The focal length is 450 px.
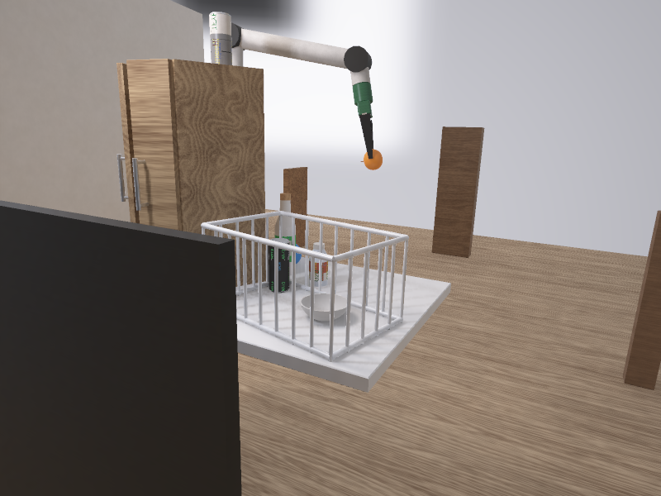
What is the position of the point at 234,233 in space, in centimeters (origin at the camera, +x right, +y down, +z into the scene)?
(-19.9, -3.0, 93.3)

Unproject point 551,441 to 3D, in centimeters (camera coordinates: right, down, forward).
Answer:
(84.5, 74.1, 172.4)

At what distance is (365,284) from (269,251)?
0.36 m

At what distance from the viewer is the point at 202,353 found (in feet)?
1.33

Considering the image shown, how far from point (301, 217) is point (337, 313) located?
286 millimetres

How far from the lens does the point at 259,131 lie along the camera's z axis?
3.708 ft

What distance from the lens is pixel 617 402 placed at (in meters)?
2.00

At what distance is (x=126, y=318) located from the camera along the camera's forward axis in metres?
0.45

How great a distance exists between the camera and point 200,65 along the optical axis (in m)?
1.01

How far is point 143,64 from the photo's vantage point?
1.00 m

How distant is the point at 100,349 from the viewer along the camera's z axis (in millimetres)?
478

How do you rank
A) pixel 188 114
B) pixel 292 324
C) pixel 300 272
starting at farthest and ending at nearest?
pixel 300 272
pixel 188 114
pixel 292 324

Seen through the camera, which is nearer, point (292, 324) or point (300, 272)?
point (292, 324)

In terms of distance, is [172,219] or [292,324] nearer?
[292,324]

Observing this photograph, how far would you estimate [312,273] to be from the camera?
80.6cm

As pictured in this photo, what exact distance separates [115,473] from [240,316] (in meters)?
0.47

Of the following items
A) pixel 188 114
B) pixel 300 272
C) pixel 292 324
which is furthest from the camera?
pixel 300 272

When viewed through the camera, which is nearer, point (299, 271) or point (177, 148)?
point (177, 148)

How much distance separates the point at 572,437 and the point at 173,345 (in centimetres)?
183.4

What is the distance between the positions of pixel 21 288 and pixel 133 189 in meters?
0.65

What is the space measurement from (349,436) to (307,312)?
37.70 inches

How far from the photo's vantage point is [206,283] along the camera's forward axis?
38.3 cm

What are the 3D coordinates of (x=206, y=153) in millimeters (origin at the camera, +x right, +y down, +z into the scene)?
(-294, -223, 1066)
